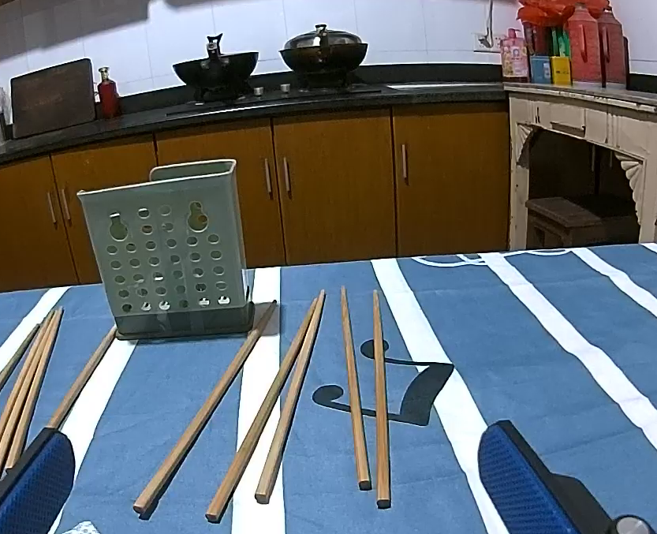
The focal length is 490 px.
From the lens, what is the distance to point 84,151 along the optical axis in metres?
1.438

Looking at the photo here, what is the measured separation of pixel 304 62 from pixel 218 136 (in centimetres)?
44.7

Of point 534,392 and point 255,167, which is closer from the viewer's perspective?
point 534,392

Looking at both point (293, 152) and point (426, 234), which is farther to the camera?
point (426, 234)

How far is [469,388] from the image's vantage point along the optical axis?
0.333m

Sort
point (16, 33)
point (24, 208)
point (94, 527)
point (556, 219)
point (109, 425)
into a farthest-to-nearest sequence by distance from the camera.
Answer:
point (16, 33)
point (24, 208)
point (556, 219)
point (109, 425)
point (94, 527)

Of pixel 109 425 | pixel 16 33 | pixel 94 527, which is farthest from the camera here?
pixel 16 33

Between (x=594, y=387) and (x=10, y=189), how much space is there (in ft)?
5.827

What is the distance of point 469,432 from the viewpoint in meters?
0.288

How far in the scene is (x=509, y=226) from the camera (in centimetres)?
166.2

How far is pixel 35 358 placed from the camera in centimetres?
38.5

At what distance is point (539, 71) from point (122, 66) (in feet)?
5.884

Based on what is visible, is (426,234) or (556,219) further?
(426,234)

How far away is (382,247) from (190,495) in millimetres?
1463

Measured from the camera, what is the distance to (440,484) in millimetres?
251

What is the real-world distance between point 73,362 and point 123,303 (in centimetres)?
7.2

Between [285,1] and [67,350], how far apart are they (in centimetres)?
186.6

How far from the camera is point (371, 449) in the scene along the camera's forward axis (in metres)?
0.282

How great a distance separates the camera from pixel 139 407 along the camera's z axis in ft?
1.067

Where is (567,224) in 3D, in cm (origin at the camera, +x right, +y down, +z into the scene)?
(65.8, -12.1, 122.1)

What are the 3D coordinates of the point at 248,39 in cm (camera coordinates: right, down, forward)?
(-31.5, -96.6, 187.8)

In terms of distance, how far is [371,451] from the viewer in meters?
0.279

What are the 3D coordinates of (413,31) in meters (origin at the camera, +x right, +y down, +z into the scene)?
(0.387, -1.016, 1.920)
